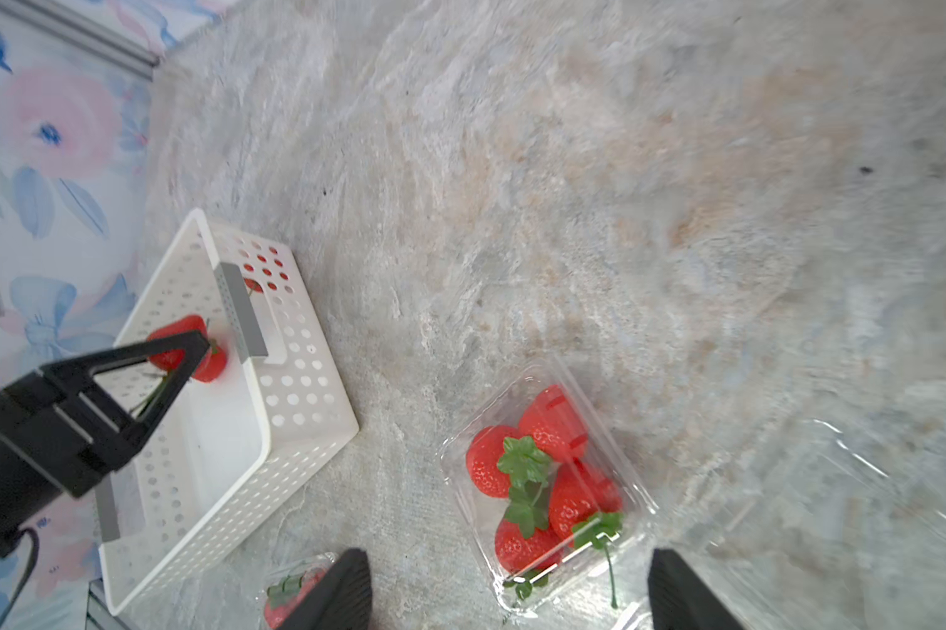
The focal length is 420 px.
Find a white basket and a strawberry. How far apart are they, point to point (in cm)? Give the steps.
White basket: at (202, 465), depth ≈ 46.3 cm
Strawberry: at (553, 423), depth ≈ 22.0 cm
Difference across the image ≈ 37.5 cm
Depth difference = 46.3 − 22.0 = 24.3 cm
Straight-line distance = √(difference across the image² + depth difference²) = √(37.5² + 24.3²) = 44.7 cm
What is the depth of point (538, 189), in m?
0.277
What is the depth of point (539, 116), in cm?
28.0
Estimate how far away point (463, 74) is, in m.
0.316
